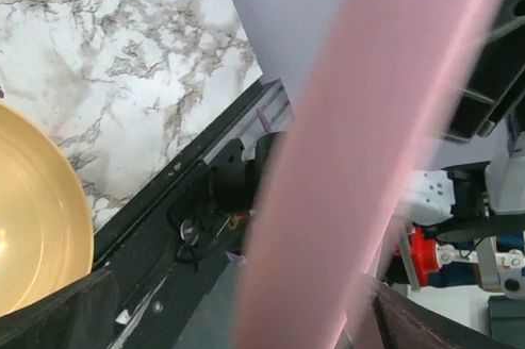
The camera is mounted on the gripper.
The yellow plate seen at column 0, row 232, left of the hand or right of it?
left
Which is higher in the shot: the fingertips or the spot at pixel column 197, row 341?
the fingertips
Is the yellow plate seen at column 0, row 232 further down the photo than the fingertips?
no
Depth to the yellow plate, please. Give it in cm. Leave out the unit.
31.1
